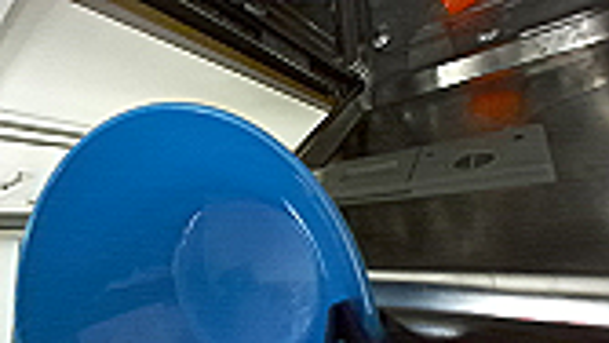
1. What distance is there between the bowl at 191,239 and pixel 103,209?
approximately 2.0 inches
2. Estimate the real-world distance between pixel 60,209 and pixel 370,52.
approximately 27.7 inches
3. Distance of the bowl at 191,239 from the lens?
approximately 8.1 inches
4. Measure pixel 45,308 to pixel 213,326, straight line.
approximately 3.4 inches
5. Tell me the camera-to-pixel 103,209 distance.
approximately 7.0 inches
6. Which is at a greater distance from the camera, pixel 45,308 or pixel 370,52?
pixel 370,52
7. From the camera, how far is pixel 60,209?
approximately 6.6 inches
